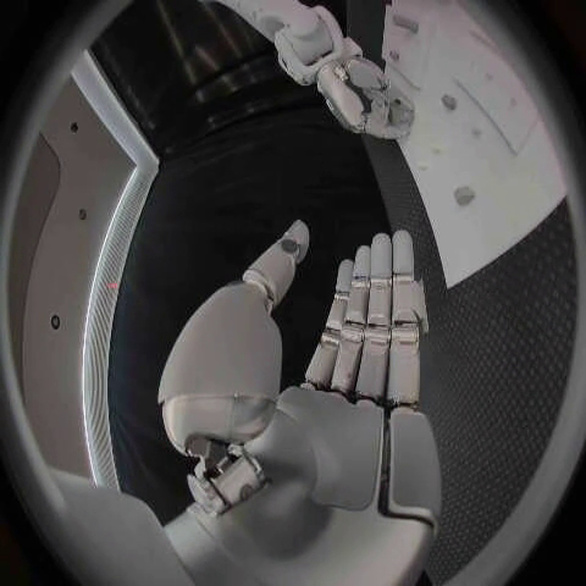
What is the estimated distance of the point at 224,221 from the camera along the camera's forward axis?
889 millimetres

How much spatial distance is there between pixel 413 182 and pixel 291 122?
4.061ft

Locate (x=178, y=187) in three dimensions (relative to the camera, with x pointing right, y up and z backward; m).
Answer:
(-0.975, 0.721, -1.077)

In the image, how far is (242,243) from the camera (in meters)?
0.822

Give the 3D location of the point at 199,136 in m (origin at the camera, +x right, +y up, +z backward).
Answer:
(-0.934, 1.246, -1.177)

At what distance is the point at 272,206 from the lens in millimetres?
850

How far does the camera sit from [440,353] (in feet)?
0.598

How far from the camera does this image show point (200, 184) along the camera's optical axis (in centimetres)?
102.2

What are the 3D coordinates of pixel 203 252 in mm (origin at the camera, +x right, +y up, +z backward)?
(-527, 195, -856)

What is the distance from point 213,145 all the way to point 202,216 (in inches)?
26.74

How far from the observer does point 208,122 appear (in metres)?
1.081

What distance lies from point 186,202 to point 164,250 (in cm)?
33.7

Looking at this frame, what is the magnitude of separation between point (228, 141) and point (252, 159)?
1.310 feet

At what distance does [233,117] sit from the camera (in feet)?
3.534

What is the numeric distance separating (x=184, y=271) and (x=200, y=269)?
124 mm

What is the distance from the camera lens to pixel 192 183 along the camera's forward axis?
1.049 m

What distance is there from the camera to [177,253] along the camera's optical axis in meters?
0.890

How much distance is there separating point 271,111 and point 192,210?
3.083 ft
